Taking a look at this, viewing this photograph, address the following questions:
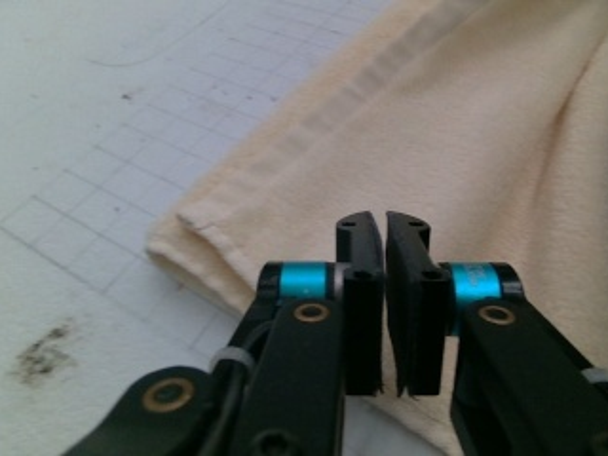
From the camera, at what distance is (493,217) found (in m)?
0.17

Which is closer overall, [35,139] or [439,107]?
[439,107]

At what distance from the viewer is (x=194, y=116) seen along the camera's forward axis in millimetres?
238

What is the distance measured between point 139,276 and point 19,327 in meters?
0.05

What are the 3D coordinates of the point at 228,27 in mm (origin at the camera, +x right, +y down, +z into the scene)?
(-52, -141, 294)

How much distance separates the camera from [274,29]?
289 millimetres

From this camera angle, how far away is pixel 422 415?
4.67 inches

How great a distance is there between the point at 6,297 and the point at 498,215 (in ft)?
0.68

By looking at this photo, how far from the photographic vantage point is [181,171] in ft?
0.70

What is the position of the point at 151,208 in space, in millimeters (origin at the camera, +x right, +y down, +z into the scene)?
(-71, -9, 201)

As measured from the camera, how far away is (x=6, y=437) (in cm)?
14.6

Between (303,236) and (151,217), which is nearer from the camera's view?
(303,236)

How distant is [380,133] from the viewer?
0.20 m

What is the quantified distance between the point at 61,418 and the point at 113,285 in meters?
0.05

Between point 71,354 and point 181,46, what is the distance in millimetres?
208

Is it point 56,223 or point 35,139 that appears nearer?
point 56,223

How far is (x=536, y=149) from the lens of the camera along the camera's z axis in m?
0.19

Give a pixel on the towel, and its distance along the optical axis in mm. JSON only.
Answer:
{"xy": [506, 171], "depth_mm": 180}
